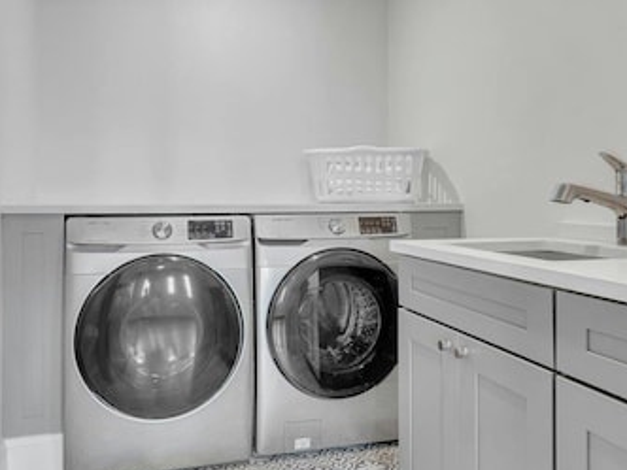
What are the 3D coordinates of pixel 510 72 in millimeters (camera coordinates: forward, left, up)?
(2259, -764, 631)

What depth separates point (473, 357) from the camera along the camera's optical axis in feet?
4.71

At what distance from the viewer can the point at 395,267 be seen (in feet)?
8.22

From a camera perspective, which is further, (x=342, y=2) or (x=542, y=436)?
(x=342, y=2)

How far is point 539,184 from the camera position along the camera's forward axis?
2133mm

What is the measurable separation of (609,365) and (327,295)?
147cm

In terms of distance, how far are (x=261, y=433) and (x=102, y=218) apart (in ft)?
3.51

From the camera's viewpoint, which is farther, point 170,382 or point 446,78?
point 446,78

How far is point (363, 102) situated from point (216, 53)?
858 millimetres

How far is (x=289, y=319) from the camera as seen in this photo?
238cm

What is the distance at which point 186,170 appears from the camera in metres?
3.00

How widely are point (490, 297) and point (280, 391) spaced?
1257 mm

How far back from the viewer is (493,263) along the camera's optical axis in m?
1.33

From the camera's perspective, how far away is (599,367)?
1.06 metres

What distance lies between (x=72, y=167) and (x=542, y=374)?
2408 millimetres

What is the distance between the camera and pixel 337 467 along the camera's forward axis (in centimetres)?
236

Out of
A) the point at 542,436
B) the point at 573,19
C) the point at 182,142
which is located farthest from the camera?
the point at 182,142

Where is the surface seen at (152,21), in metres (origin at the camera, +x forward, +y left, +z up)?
(2.92, 0.82, 1.09)

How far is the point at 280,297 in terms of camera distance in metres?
2.36

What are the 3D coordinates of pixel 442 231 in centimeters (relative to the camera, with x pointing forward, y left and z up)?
(262, -58, 2)

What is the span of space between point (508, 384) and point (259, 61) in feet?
7.57

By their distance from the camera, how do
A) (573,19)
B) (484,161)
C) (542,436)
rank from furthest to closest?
(484,161), (573,19), (542,436)
